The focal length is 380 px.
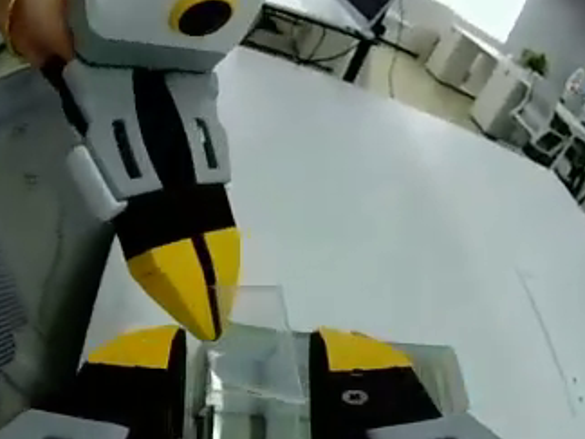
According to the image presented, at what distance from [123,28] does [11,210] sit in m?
0.163

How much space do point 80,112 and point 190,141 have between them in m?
0.053

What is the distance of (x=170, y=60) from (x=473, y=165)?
0.763 meters

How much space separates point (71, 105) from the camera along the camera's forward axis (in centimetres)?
13.4

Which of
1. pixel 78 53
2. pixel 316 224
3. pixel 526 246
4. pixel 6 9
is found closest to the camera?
pixel 78 53

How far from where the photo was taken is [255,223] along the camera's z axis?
1.286ft

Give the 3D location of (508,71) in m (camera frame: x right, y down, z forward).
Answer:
(2.243, -1.387, 3.228)

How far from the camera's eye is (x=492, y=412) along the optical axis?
12.92 inches

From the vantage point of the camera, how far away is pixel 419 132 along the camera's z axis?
0.758 m

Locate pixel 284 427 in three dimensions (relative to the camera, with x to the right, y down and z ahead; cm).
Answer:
(-0.2, 15.6, 25.6)

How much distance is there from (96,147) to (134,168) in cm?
1.9

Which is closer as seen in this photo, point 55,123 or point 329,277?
point 55,123

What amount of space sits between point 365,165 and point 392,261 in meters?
0.185

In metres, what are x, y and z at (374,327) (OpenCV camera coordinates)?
(0.081, 0.107, 0.358)

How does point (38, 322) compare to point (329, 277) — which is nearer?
point (38, 322)

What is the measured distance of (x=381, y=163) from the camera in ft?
1.941

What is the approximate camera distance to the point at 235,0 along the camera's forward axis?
129 millimetres

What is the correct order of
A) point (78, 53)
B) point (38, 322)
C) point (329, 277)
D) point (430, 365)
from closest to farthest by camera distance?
point (78, 53)
point (38, 322)
point (430, 365)
point (329, 277)

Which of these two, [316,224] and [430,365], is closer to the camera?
[430,365]

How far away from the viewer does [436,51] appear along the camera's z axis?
14.177ft

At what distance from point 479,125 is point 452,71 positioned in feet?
3.369

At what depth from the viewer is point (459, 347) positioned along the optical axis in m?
0.379

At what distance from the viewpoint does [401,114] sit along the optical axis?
793 millimetres
